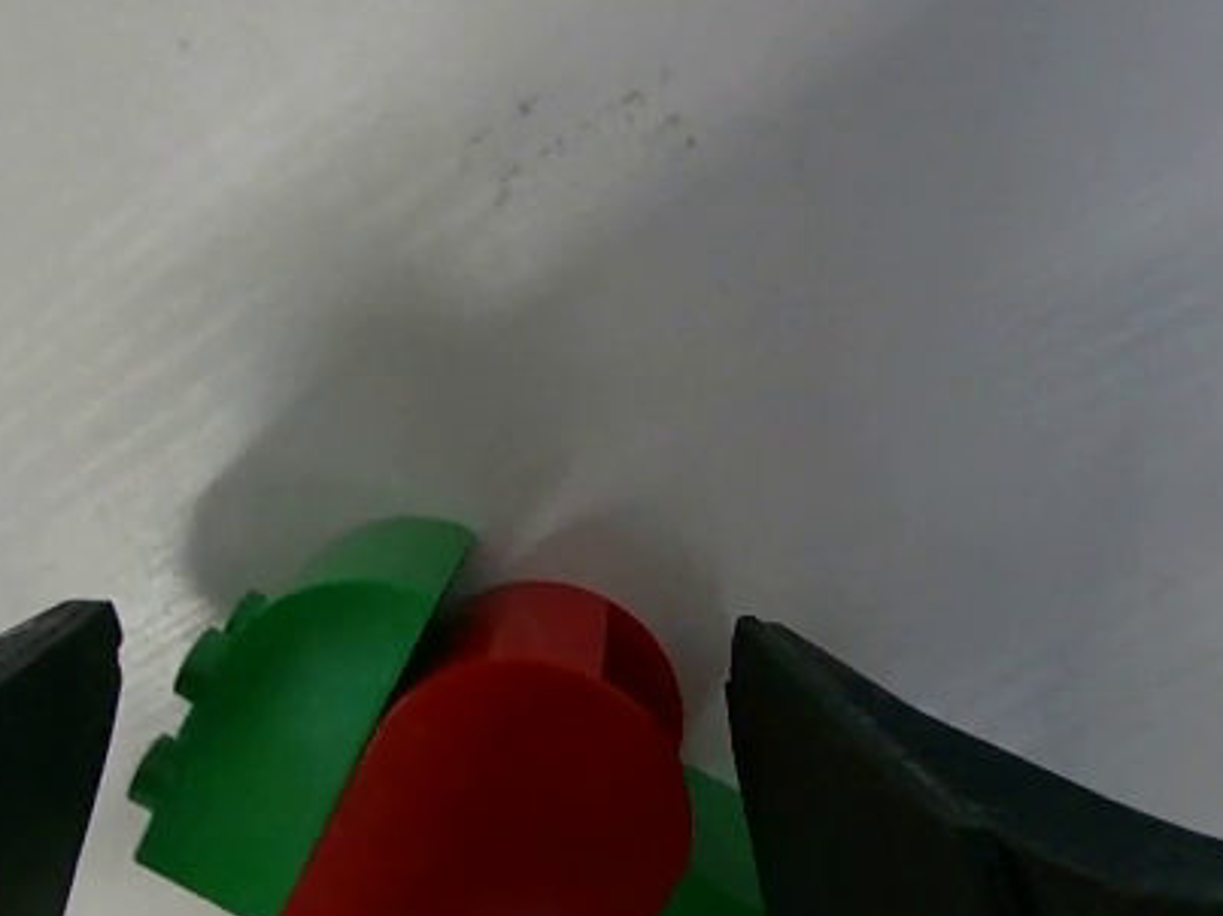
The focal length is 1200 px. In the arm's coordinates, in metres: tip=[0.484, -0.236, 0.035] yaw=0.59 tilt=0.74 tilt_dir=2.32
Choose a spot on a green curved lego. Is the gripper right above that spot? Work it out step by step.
Green curved lego: pixel (277, 726)
Spot straight below the gripper: (415, 641)
Gap right in the picture: about -0.014 m
Gap up in the picture: about -0.006 m
Picture right, in the arm's axes = (cos(yaw), sin(yaw)) = (cos(0.59), sin(0.59)) = (0.831, 0.556)
Picture up, in the arm's axes = (-sin(yaw), cos(yaw)) = (-0.556, 0.831)
Move = gap right * picture right + gap up * picture up = -0.014 * (0.831, 0.556) + (-0.006) * (-0.556, 0.831) = (-0.008, -0.013) m
New position = tip + move = (0.484, -0.236) + (-0.008, -0.013) = (0.476, -0.249) m
Distance to move = sqrt((-0.008)^2 + (-0.013)^2) = 0.015 m
Lined up (within 0.02 m)? 0.015 < 0.02, so yes
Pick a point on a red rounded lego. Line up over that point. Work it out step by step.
Red rounded lego: pixel (481, 878)
Spot straight below the gripper: (415, 641)
Gap right in the picture: about 0.011 m
Gap up in the picture: about -0.019 m
Picture right, in the arm's axes = (cos(yaw), sin(yaw)) = (cos(0.59), sin(0.59)) = (0.831, 0.556)
Picture up, in the arm's axes = (-sin(yaw), cos(yaw)) = (-0.556, 0.831)
Move = gap right * picture right + gap up * picture up = 0.011 * (0.831, 0.556) + (-0.019) * (-0.556, 0.831) = (0.020, -0.010) m
New position = tip + move = (0.484, -0.236) + (0.020, -0.010) = (0.504, -0.246) m
Distance to move = sqrt(0.020^2 + (-0.010)^2) = 0.022 m
Lined up already (within 0.02 m)? 0.022 >= 0.02, so no
